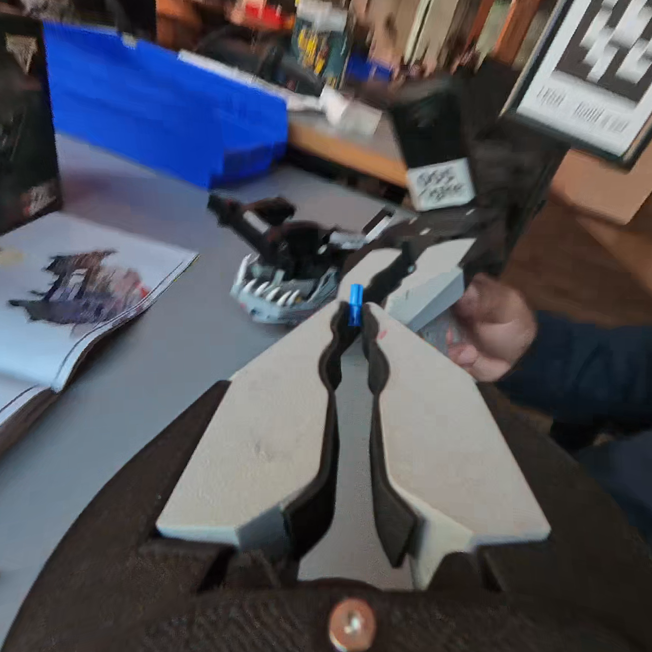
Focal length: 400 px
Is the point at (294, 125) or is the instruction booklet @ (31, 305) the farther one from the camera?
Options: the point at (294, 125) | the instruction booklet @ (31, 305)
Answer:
the point at (294, 125)
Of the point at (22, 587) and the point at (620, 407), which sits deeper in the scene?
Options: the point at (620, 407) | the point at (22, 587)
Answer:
the point at (620, 407)
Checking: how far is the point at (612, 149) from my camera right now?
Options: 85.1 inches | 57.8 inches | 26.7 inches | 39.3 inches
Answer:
26.7 inches
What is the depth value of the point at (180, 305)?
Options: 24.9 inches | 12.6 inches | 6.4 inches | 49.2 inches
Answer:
12.6 inches
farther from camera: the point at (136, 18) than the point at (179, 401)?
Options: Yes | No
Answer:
Yes
